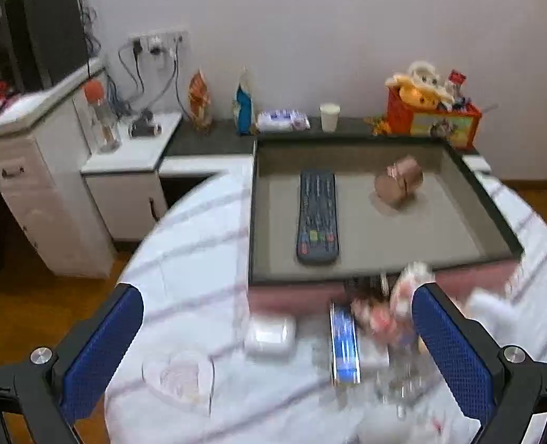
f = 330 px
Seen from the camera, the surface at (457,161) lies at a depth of 39cm.
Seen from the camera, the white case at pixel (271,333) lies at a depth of 27cm.
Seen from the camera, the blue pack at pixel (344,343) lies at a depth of 24cm.
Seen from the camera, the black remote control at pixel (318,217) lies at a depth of 37cm.
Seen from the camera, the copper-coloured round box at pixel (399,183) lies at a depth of 37cm.
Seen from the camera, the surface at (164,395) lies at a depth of 24cm.
